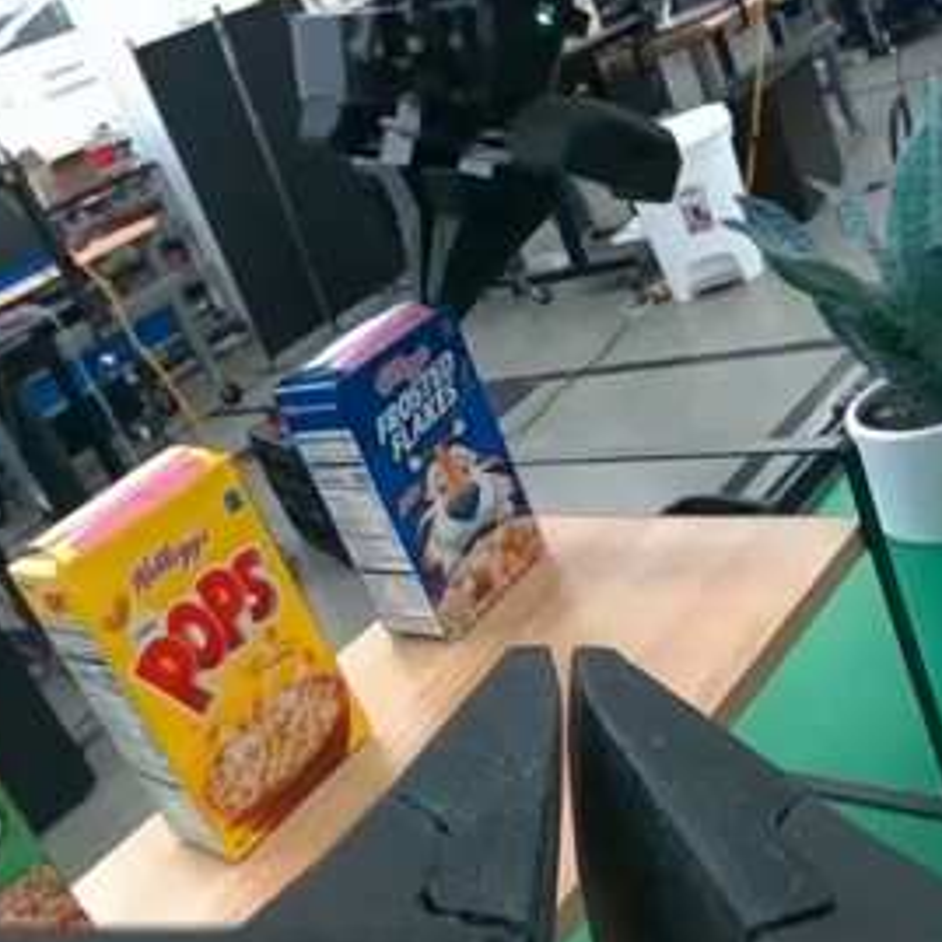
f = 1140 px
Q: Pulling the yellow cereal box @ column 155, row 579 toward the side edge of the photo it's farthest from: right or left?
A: right
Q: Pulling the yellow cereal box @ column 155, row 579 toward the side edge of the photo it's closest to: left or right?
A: left
